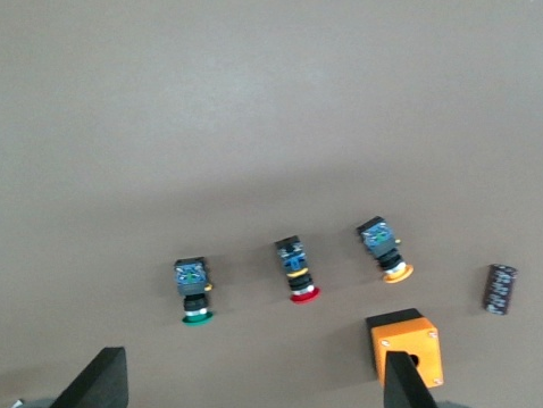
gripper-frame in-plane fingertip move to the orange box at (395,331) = right by 14.6 cm, then down by 14.3 cm
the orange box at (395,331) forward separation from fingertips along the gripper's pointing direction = 36.2 cm
